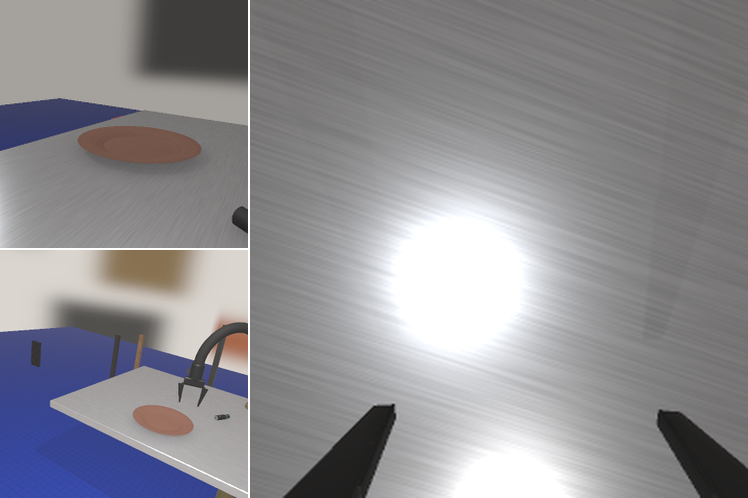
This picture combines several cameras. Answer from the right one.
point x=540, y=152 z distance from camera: 130 millimeters
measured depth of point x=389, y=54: 125 millimeters
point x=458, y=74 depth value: 126 millimeters
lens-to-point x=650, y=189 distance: 132 millimeters
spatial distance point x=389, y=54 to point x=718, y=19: 87 millimeters
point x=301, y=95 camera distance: 126 millimeters
